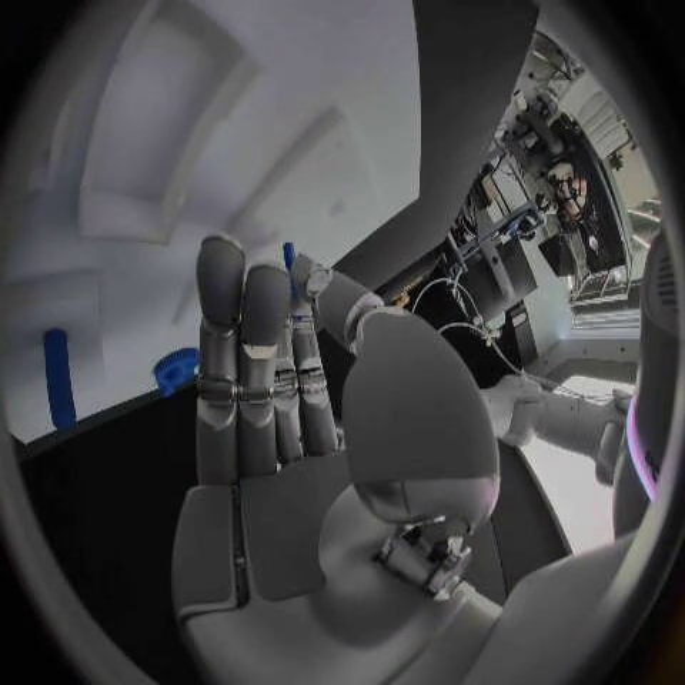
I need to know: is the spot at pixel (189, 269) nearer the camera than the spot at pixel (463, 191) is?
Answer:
Yep
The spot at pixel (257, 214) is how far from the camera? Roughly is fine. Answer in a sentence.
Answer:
It's about 4 in away.
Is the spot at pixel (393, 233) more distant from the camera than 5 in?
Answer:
Yep
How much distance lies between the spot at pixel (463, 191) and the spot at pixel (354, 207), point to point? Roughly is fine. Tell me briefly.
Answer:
Approximately 9 in.
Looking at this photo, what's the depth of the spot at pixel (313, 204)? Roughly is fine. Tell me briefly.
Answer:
About 5 in.
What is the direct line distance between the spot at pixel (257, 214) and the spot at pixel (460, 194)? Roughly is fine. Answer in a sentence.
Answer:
I'd say 13 in.
